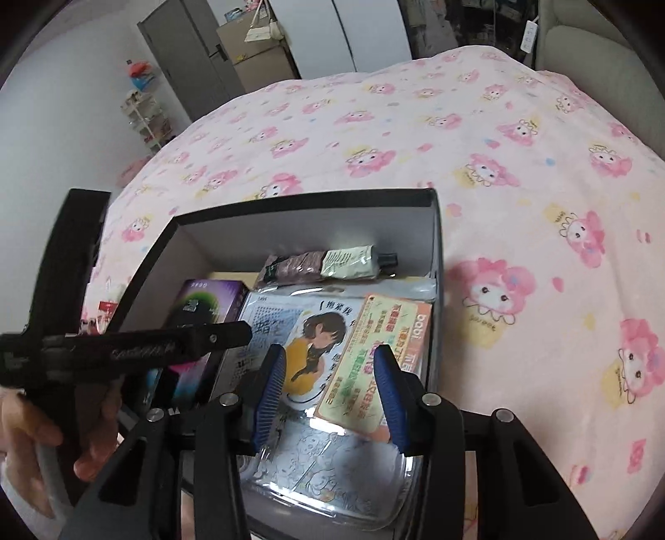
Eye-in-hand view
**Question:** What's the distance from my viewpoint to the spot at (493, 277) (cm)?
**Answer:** 20.9 centimetres

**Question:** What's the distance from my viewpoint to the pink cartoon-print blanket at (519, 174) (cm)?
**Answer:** 26.1 centimetres

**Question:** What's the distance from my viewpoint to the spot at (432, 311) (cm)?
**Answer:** 18.4 centimetres

